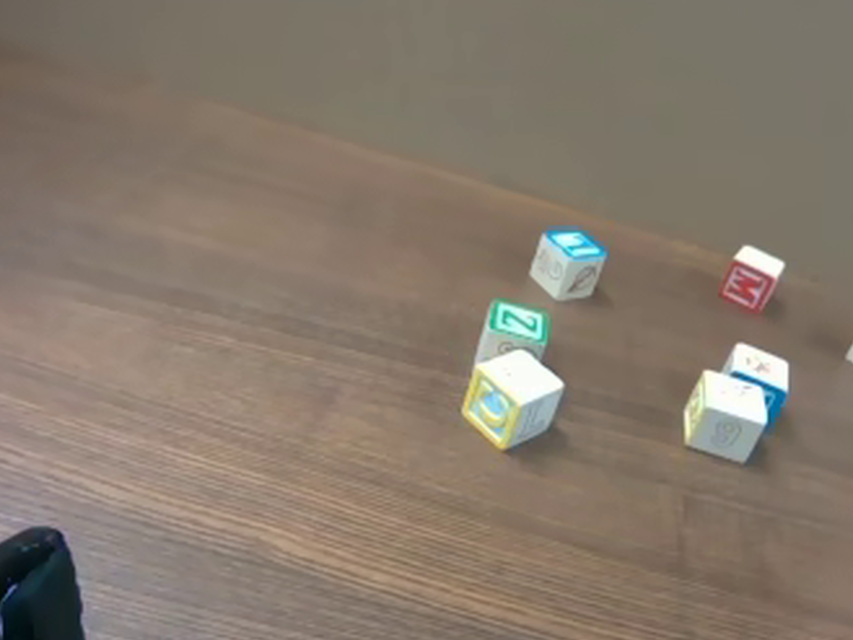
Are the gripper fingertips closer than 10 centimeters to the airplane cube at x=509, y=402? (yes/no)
no
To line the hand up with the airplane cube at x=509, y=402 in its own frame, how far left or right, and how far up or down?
right 0.8 centimeters, then down 14.0 centimeters
